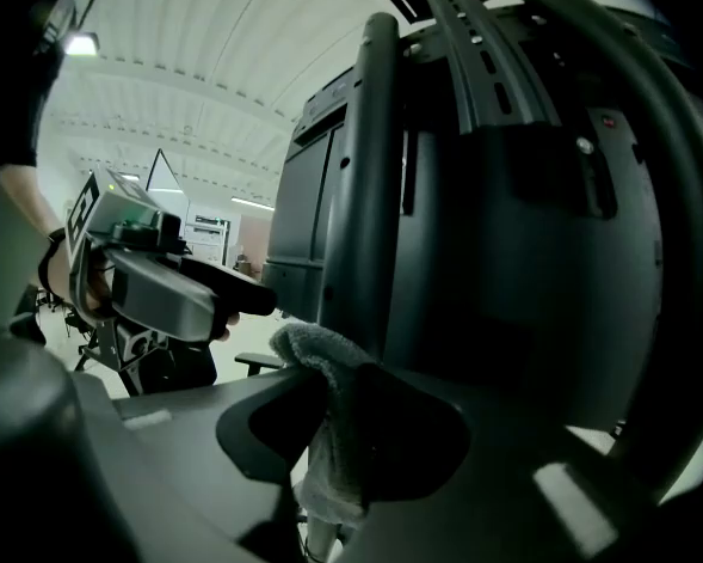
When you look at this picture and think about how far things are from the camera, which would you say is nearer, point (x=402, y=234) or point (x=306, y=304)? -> Point (x=402, y=234)
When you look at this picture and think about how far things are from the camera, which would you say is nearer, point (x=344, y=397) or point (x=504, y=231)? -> Point (x=344, y=397)
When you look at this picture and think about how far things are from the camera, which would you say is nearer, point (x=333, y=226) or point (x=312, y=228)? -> Point (x=333, y=226)
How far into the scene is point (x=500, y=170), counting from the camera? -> Approx. 121 mm
